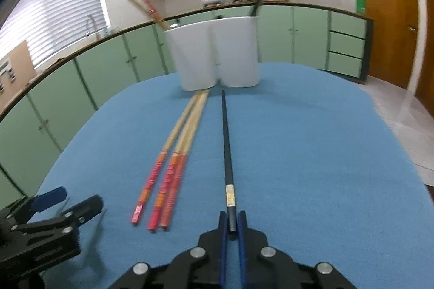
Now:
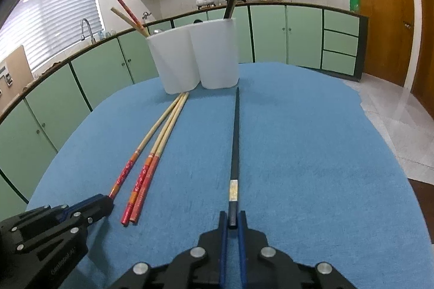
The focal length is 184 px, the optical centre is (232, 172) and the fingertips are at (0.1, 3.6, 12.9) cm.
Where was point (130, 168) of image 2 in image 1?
[160, 169]
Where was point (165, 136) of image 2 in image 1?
[192, 135]
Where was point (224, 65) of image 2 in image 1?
[246, 63]
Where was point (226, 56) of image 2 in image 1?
[248, 53]
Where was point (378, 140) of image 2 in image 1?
[392, 142]
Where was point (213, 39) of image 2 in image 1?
[236, 36]
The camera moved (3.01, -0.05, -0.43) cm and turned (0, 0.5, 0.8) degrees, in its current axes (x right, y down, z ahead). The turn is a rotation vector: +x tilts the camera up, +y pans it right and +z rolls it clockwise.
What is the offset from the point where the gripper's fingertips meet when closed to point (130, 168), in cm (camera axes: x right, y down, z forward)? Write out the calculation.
In image 1: (160, 169)
Lens distortion: too large to triangulate
Depth by eye ≈ 18.8 cm
Right of the camera ≈ -11.7 cm
Down from the camera ≈ -0.6 cm
From the fingertips = (right, down, depth) − fingertips = (-11.7, -0.6, 18.8) − (0.1, 3.6, 12.9) = (-11.8, -4.2, 5.9) cm
Would the fingertips close on that exact spot? no
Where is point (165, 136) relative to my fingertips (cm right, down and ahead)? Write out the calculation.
In image 1: (192, 135)
Lens distortion: too large to triangulate
Depth by eye ≈ 21.0 cm
Right of the camera ≈ -8.1 cm
Down from the camera ≈ -4.4 cm
From the fingertips = (right, down, depth) − fingertips = (-8.1, -4.4, 21.0) − (0.1, 3.6, 12.9) = (-8.2, -8.0, 8.1) cm
Would the fingertips close on that exact spot? no
